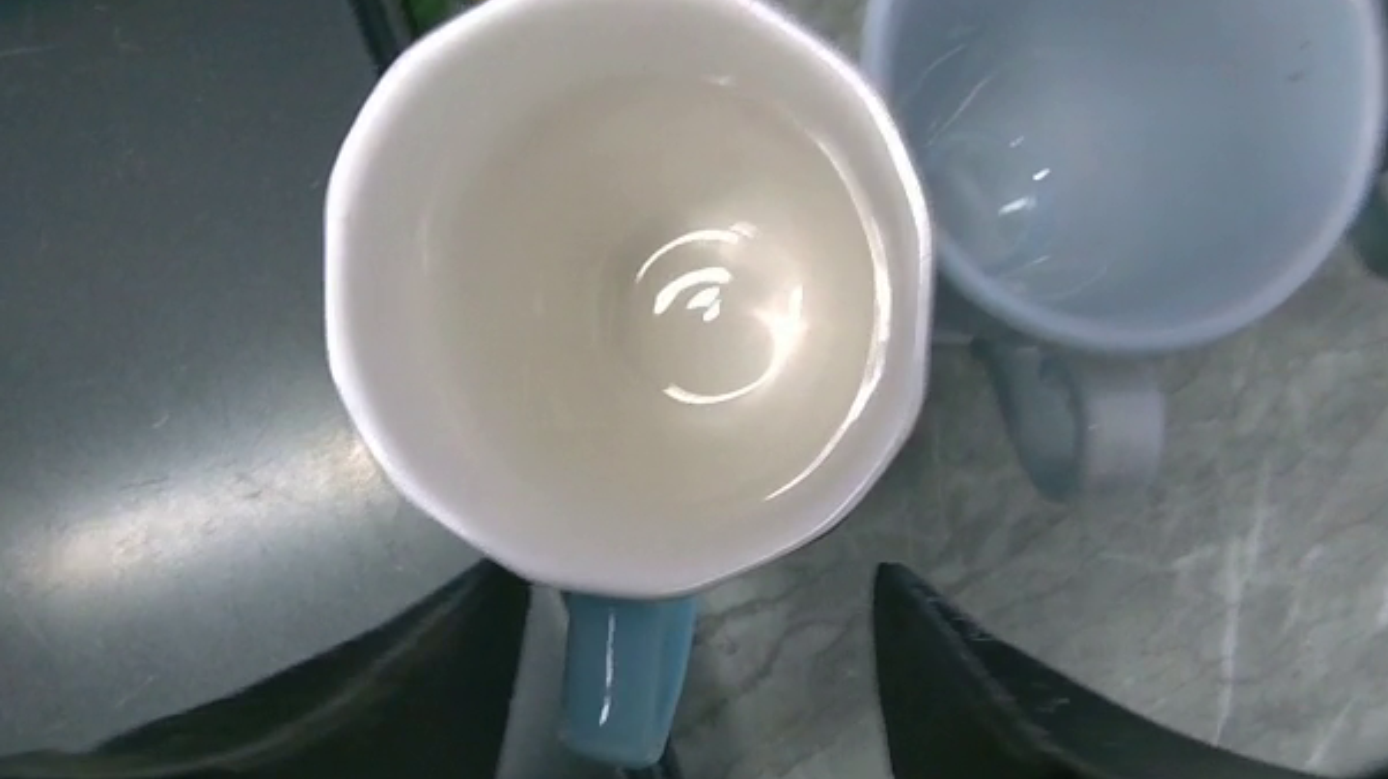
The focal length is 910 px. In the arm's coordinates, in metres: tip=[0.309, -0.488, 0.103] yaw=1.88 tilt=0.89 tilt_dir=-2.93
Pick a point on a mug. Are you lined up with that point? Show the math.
Mug: at (642, 432)
Where the gripper would land if it went straight down: (698, 578)
Gap right in the image ≈ -0.010 m
Gap up in the image ≈ 0.023 m
Image right, in the arm's axes = (cos(yaw), sin(yaw)) = (cos(1.88), sin(1.88)) = (-0.304, 0.953)
Image up, in the arm's axes = (-sin(yaw), cos(yaw)) = (-0.953, -0.304)
Move = gap right × image right + gap up × image up = -0.010 × (-0.304, 0.953) + 0.023 × (-0.953, -0.304) = (-0.019, -0.017) m
New position = tip + move = (0.309, -0.488) + (-0.019, -0.017) = (0.290, -0.505) m
Distance to move = √((-0.019)² + (-0.017)²) = 0.025 m
Lined up (within 0.02 m)? 0.025 ≥ 0.02, so no
